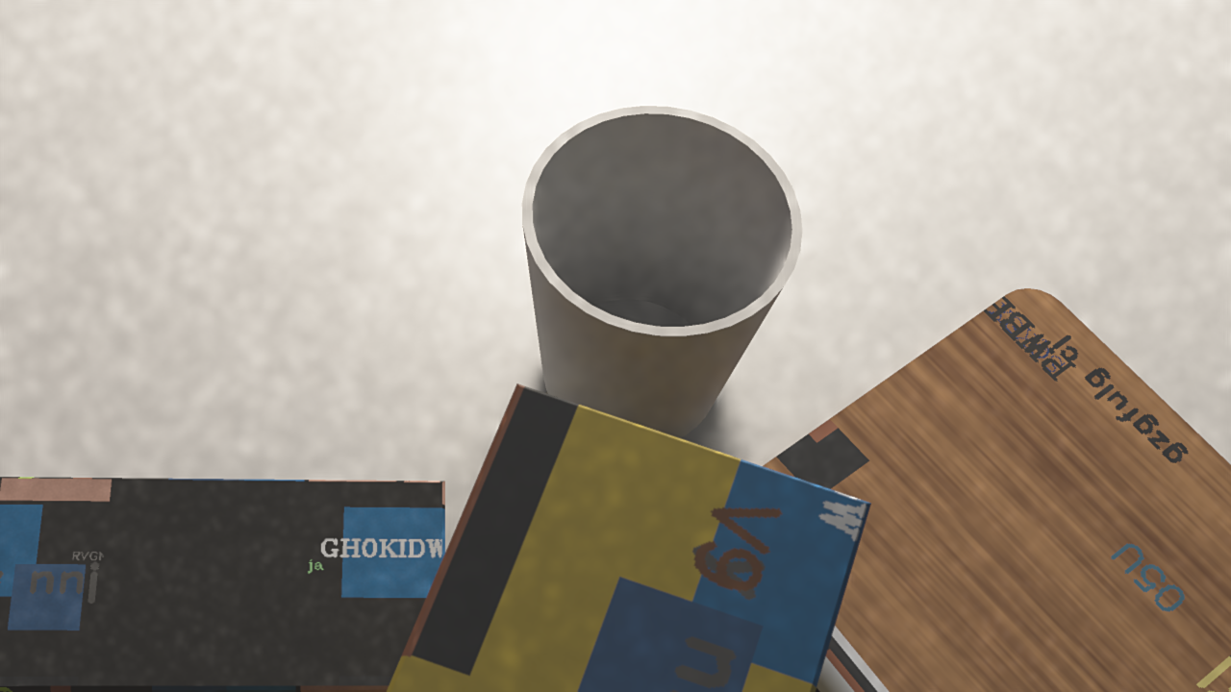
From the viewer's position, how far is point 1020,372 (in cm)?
67.7

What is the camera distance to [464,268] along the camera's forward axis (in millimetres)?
679

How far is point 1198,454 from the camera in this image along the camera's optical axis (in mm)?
667

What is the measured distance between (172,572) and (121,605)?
0.015m

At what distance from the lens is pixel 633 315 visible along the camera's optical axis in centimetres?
67.1

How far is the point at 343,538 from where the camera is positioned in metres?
0.536

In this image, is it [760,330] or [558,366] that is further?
[760,330]

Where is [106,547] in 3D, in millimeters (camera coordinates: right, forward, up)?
(-130, 528, -51)

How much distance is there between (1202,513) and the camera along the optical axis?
655 mm

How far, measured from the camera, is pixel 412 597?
1.736 feet

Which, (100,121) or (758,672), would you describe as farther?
(100,121)

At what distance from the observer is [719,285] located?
0.649 m

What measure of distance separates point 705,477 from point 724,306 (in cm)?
32.9

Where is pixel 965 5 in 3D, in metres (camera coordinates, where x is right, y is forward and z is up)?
(0.129, 0.763, 0.126)

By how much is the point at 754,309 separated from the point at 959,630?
125 millimetres

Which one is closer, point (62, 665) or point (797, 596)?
point (797, 596)

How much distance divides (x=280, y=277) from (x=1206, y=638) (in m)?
0.312

